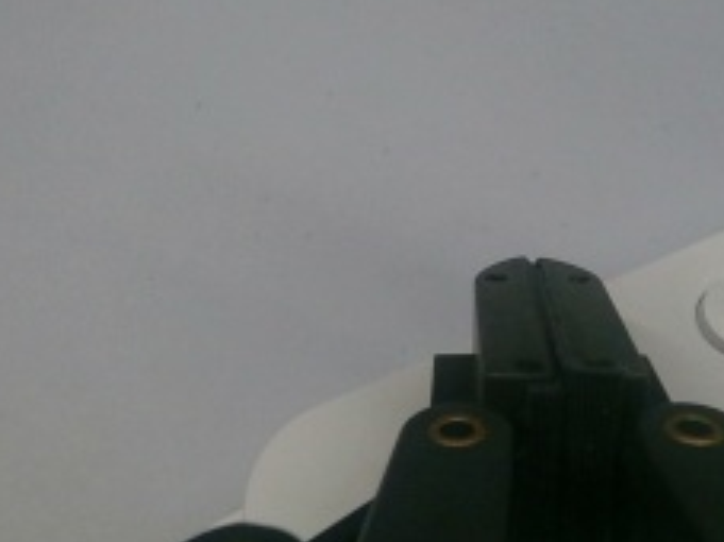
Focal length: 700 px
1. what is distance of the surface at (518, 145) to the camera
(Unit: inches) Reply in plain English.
That's 7.2 inches.
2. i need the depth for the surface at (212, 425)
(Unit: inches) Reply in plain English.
It's roughly 5.8 inches from the lens.
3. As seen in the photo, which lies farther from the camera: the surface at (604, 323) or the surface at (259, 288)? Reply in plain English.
The surface at (259, 288) sits farther back.
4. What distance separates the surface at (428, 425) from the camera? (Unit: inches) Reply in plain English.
It's about 2.8 inches away.
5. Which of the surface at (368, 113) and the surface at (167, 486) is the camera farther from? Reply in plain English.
I'd go with the surface at (368, 113).
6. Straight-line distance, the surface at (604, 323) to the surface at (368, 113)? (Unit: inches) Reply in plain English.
Estimated: 5.0 inches.
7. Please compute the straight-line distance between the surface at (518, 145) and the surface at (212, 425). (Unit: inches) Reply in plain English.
~4.1 inches
